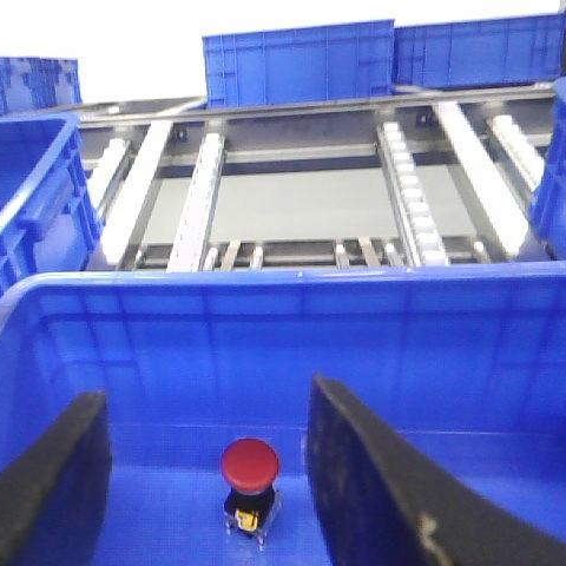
With respect to the fingers, the blue bin at (460, 354) is located on the right.
From the end effector fingertips to the red button it is 11 inches.
The axial distance from the jaws to the blue bin at (460, 354) is 10 inches.
